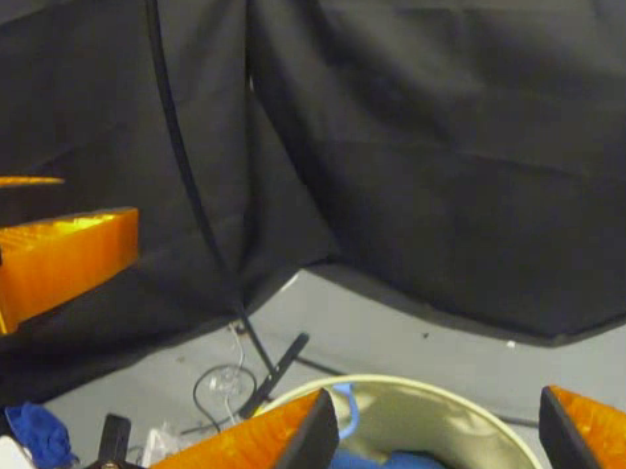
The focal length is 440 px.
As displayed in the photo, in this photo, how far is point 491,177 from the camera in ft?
2.783

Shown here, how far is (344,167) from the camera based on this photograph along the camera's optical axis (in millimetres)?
1024

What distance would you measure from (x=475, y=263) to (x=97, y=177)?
0.923m

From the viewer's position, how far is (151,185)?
93.7 cm

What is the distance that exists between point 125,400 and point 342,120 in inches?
42.48

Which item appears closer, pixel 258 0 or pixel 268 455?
pixel 268 455

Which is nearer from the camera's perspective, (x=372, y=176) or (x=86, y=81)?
(x=86, y=81)

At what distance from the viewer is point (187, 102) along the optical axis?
0.925 meters

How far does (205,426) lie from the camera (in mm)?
1025

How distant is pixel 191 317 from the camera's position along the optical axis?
1191 mm

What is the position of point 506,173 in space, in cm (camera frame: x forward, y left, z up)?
(82.5, -40.5, 14.6)

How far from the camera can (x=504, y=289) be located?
1023 mm

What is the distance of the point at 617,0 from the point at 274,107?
840 millimetres

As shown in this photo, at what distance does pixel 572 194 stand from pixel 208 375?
108.8 cm

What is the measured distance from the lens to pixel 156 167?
3.043ft

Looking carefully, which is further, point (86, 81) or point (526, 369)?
point (526, 369)

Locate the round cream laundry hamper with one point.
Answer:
(507, 455)

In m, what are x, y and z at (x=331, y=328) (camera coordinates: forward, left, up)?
(1.278, -0.046, -0.324)
